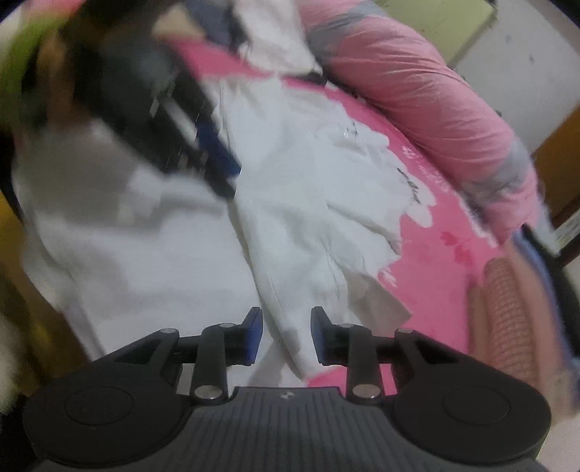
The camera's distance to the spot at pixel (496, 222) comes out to 26.3 in.
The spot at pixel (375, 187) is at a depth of 15.9 in.
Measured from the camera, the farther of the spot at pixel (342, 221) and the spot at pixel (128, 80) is the spot at pixel (342, 221).
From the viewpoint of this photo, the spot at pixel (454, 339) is 12.6 in away.
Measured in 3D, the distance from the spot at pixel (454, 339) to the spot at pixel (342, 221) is 9.3 in.
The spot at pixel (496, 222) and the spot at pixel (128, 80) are 36.7 in apart.
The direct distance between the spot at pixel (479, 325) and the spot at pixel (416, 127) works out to 21.8 in.
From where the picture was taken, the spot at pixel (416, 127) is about 25.4 in away.
